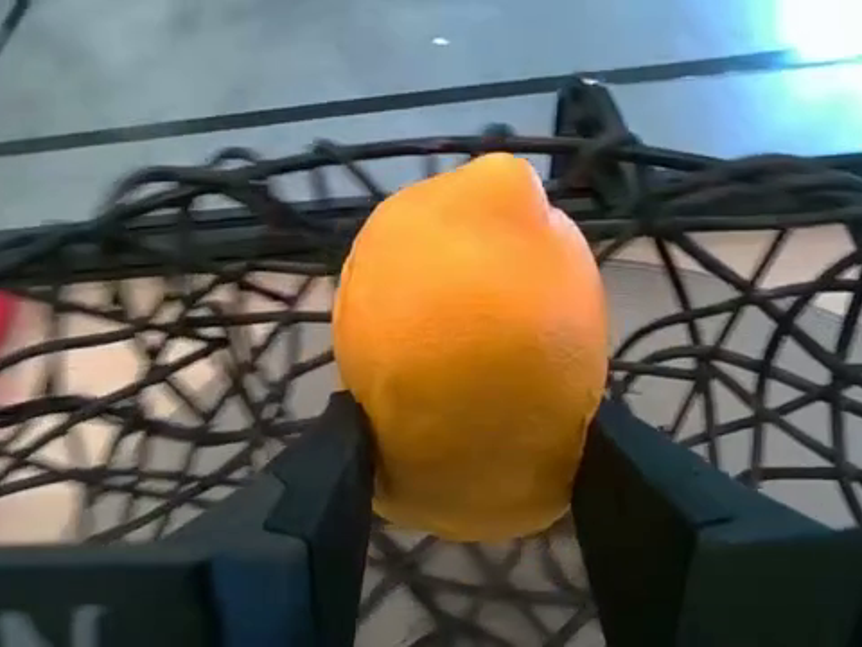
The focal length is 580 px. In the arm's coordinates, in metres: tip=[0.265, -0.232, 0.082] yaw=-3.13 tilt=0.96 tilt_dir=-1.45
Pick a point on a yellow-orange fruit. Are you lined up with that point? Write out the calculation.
Yellow-orange fruit: at (469, 342)
Spot straight below the gripper: (467, 422)
Error right in the picture ≈ 0.002 m
Error up in the picture ≈ -0.001 m
Picture right, in the arm's axes = (cos(yaw), sin(yaw)) = (cos(-3.13), sin(-3.13)) = (-1.000, -0.012)
Picture up, in the arm's axes = (-sin(yaw), cos(yaw)) = (0.012, -1.000)
Move = error right × picture right + error up × picture up = 0.002 × (-1.000, -0.012) + (-0.001) × (0.012, -1.000) = (-0.002, 0.001) m
Target = tip + move = (0.265, -0.232) + (-0.002, 0.001) = (0.263, -0.231) m
Distance to move = √((-0.002)² + 0.001²) = 0.002 m
Lined up (within 0.02 m)? 0.002 < 0.02, so yes
